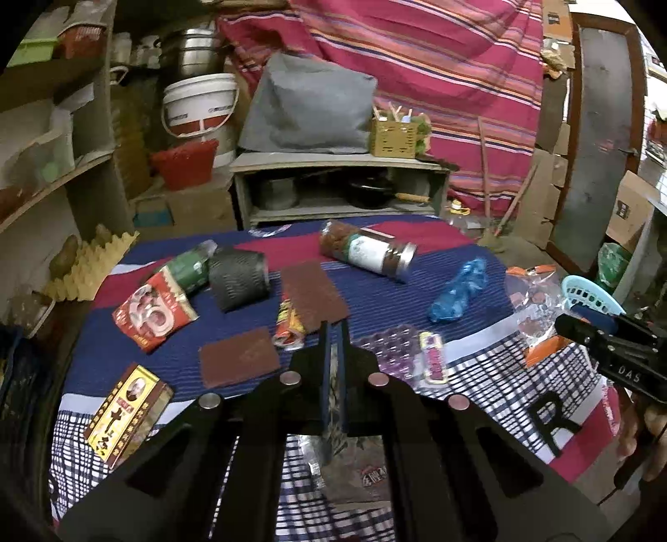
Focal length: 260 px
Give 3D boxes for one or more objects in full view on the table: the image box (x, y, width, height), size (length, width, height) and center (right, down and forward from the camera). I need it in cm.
1. brown rectangular board: [199, 327, 80, 61]; [8.4, 4.8, 2.0]; [-10.1, 9.4, 24.7] cm
2. brown rectangular board: [281, 261, 68, 72]; [7.6, 5.5, 4.7]; [-2.6, 3.4, 30.4] cm

